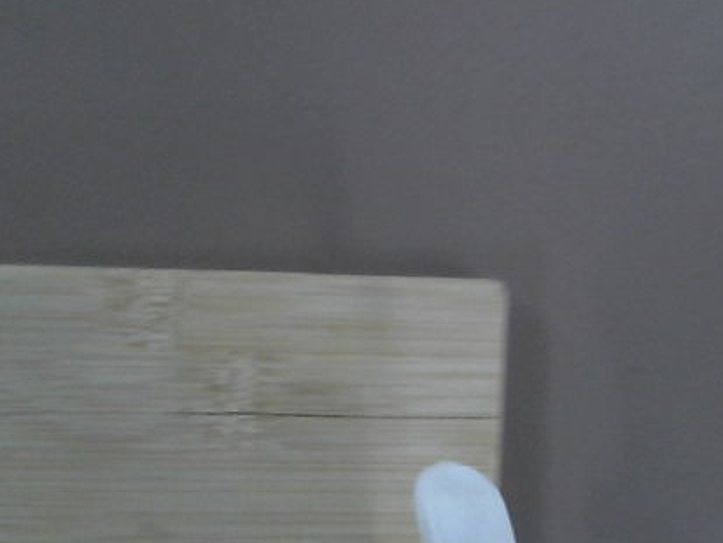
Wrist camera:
Looking through the camera, the spot at (564, 328) is about 21.2 cm away.
The picture puts the spot at (112, 218) at a depth of 21.7 cm.
The real-world distance between the spot at (571, 244) and the spot at (256, 279) is approximately 8.4 cm.
The spot at (256, 279) lies at roughly 20.1 cm from the camera.
In this image, the depth of the spot at (205, 13) is roughly 22.6 cm.
The depth of the spot at (571, 244) is 21.6 cm.
Seen from the camera, the spot at (715, 533) lies at a depth of 20.3 cm.
